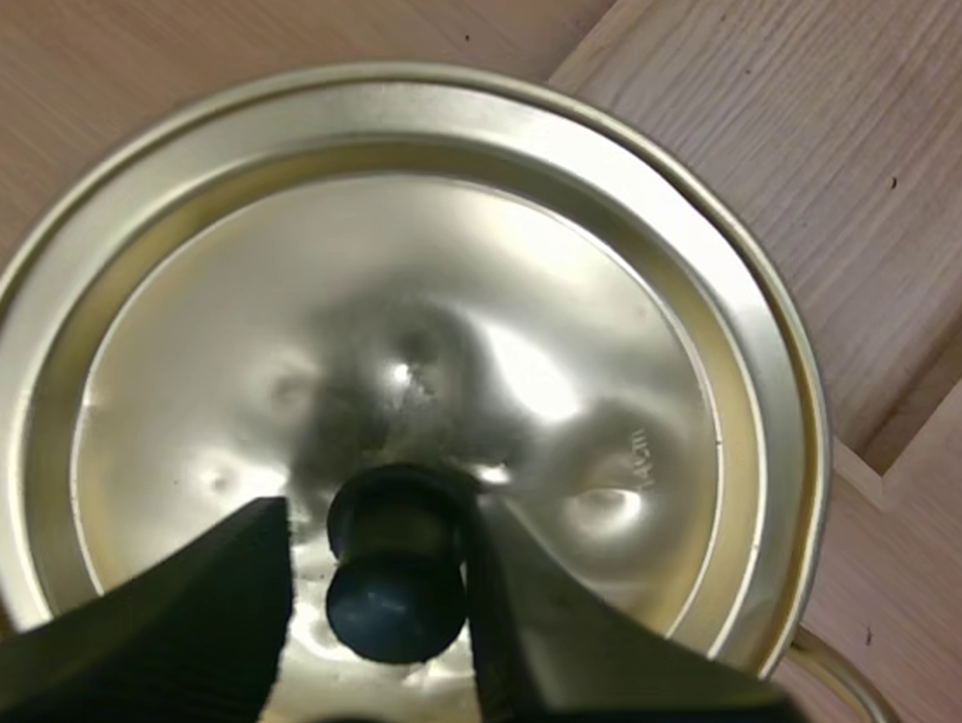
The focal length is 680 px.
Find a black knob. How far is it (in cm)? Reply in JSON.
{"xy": [396, 590], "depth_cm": 10.3}
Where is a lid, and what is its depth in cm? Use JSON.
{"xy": [342, 270], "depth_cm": 12.6}
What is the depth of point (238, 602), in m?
0.097
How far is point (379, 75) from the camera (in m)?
0.115
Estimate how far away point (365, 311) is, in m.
0.128
